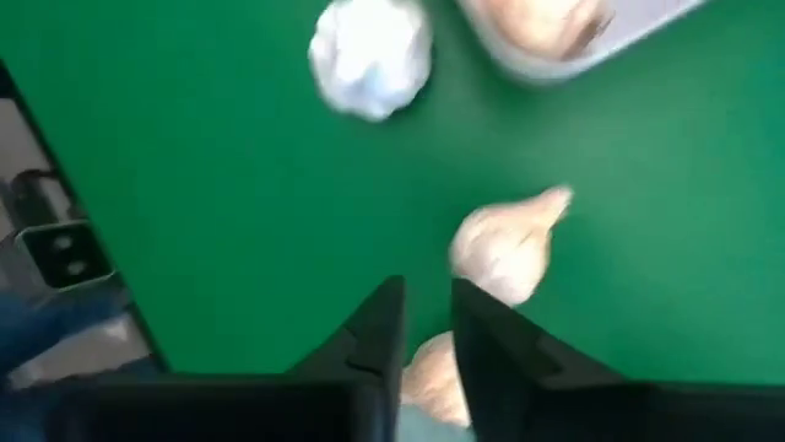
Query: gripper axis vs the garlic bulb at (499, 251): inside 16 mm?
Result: no
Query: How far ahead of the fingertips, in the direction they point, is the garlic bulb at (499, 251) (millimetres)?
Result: 59
